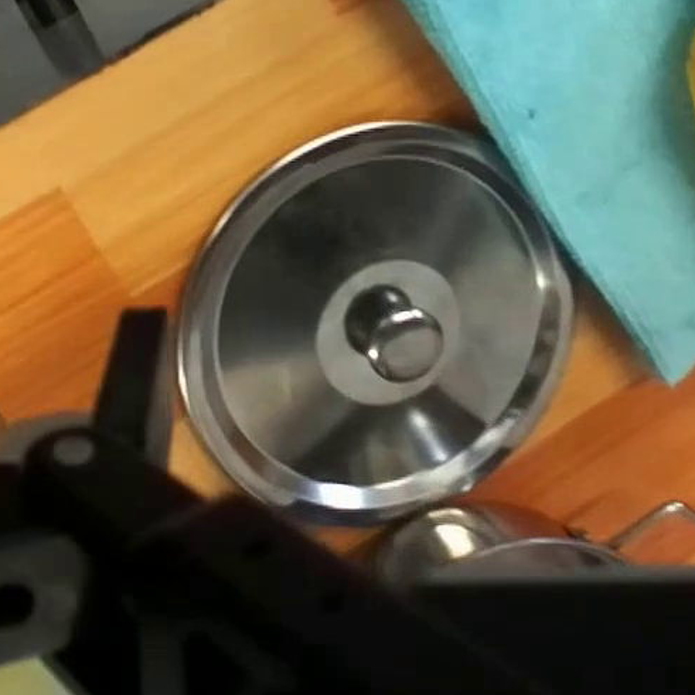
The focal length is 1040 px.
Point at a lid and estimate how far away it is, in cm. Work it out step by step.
Location: (377, 286)
Endpoints: (203, 440), (537, 213)
Size in the image = sqrt((537 - 203)^2 + (440 - 213)^2) = 404 px
Physical size: about 9.3 cm
Depth = focal length * physical size / size in the image = 1040 * 9.3 / 404 = 23.9 cm
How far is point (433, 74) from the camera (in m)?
0.23
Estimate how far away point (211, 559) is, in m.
0.09
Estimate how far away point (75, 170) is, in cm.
21.8
